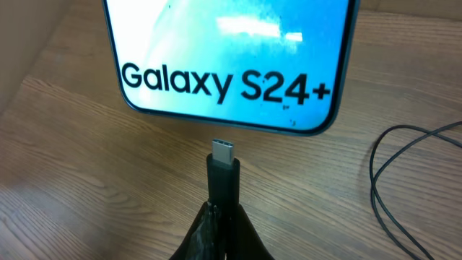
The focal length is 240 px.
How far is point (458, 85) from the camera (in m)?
0.385
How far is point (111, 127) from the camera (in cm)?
55.7
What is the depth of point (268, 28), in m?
0.062
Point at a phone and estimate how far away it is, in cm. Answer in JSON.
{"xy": [229, 62], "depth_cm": 6.8}
